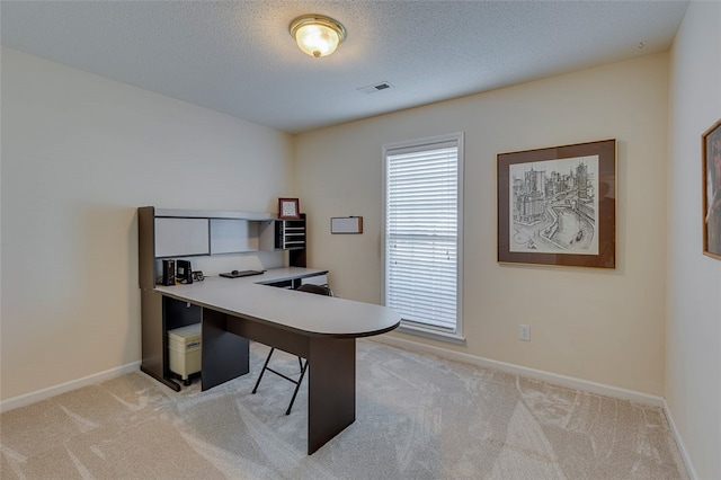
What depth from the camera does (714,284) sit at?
152 cm

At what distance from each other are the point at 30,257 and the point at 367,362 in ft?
9.26

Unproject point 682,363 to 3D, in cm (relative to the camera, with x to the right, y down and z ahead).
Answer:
(191, 73, 205)

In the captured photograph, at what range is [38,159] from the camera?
2590 mm

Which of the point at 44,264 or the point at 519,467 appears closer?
the point at 519,467

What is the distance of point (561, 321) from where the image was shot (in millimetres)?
2859

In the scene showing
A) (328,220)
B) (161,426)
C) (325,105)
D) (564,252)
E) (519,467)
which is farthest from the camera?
(328,220)

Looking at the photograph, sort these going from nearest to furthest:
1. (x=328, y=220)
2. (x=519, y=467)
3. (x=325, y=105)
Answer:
(x=519, y=467) → (x=325, y=105) → (x=328, y=220)

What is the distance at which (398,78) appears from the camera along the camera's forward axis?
289 cm

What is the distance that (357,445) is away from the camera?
6.83ft

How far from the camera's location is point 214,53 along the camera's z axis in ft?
8.19

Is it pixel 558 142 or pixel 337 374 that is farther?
pixel 558 142

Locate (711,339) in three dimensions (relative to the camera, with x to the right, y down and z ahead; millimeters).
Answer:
(1569, 446, 1549)

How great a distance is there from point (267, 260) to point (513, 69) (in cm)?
330

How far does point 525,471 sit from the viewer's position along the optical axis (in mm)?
1859

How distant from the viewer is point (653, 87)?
2.47 meters

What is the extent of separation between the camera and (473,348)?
3.30 meters

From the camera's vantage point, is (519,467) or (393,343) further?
(393,343)

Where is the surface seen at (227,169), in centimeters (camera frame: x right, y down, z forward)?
(-150, -79, 388)

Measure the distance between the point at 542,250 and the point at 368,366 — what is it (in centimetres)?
184

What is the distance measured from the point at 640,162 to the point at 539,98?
91cm

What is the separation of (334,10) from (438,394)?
2735 millimetres

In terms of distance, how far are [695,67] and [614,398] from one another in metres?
2.27
